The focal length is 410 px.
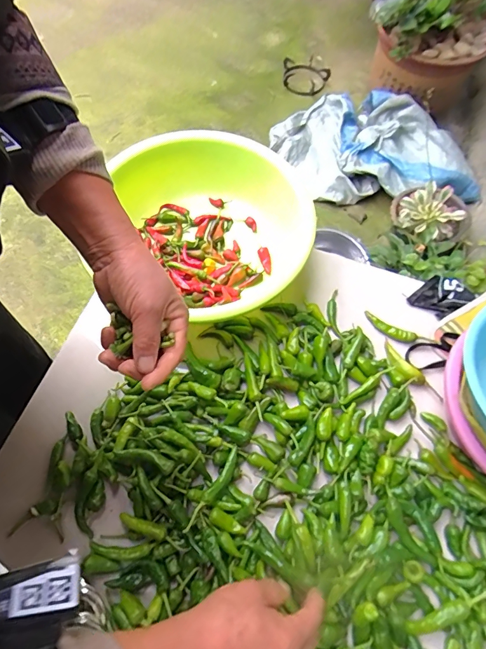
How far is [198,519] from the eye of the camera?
1.657 ft

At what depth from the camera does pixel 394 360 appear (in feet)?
2.05

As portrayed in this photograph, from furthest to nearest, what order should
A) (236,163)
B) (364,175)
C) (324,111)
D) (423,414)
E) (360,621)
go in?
(324,111) > (364,175) > (236,163) > (423,414) > (360,621)

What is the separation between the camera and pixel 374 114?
1814 mm

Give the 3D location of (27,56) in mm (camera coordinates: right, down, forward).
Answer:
(-171, -213, 316)

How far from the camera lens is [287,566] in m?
0.48

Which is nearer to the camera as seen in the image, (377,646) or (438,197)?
(377,646)

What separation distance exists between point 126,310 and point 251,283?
1.277 ft

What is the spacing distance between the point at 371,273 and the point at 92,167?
52.2cm

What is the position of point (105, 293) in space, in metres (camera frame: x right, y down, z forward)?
(-0.123, -0.027, 0.364)

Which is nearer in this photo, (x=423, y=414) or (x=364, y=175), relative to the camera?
(x=423, y=414)

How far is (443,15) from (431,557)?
1.83m

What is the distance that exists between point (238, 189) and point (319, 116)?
1.45m

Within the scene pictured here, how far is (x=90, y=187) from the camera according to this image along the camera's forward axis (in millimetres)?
343

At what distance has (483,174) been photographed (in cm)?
155.6

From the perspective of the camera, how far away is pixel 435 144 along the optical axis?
1668mm

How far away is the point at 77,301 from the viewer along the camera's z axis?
142.1 cm

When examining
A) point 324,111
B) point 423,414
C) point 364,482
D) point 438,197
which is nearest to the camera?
point 364,482

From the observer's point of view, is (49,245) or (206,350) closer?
(206,350)

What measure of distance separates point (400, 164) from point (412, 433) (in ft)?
4.46

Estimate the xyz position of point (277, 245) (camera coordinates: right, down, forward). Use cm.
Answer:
(5.9, -13.5, 69.8)

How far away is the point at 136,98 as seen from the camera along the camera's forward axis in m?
1.92

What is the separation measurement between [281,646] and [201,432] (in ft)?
0.85
